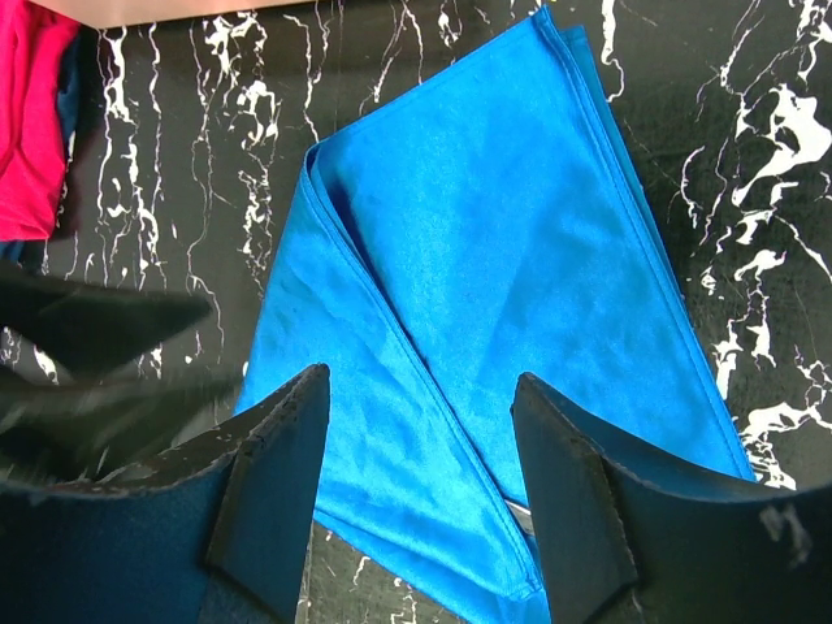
- How far forward is the red cloth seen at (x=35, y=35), measured from the fingertips along where the gripper points?
(A) 17.9 cm
(B) 31.8 cm
- B
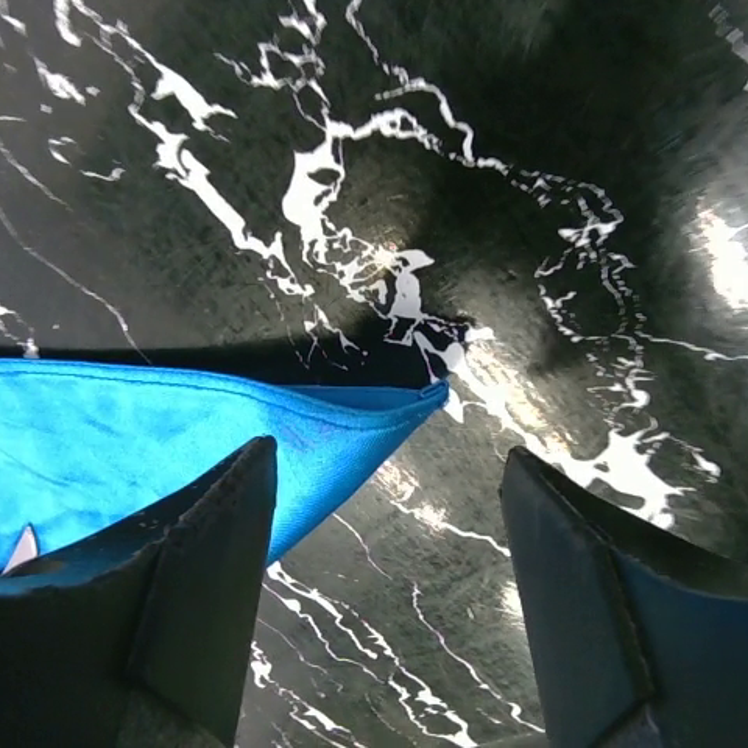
- How far forward is the thin bright blue cloth napkin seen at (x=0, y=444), measured from the fingertips along where the gripper points?
(A) 5.9 cm
(B) 8.9 cm
- A
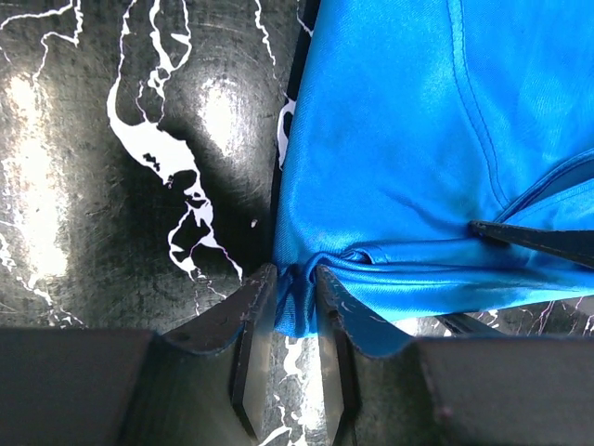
- How far forward is the blue cloth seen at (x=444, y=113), measured from the fingertips along where the gripper points?
(A) 3.0 cm
(B) 5.6 cm
- B
